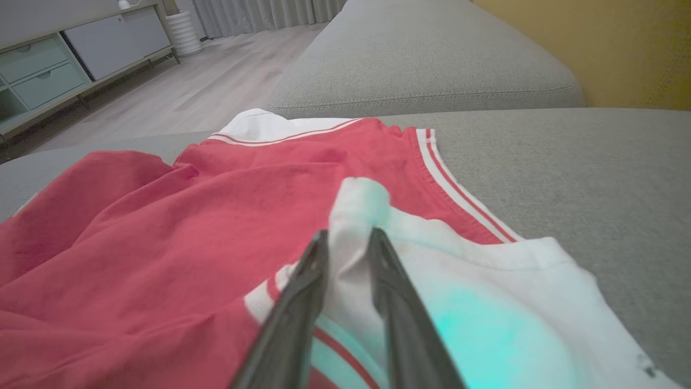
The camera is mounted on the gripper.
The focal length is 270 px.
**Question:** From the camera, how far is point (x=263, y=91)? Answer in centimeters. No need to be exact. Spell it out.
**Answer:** One hundred fifty-five centimetres

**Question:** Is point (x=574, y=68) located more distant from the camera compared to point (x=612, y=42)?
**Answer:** Yes

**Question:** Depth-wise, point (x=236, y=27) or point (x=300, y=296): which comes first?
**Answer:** Point (x=300, y=296)

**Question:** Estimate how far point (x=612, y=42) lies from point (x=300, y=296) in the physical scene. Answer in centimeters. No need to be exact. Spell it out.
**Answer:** Fifty-eight centimetres

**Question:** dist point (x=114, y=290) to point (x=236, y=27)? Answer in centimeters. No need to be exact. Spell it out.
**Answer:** Three hundred ninety-eight centimetres

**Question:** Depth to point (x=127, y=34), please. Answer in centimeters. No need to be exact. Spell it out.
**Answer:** One hundred ninety-three centimetres

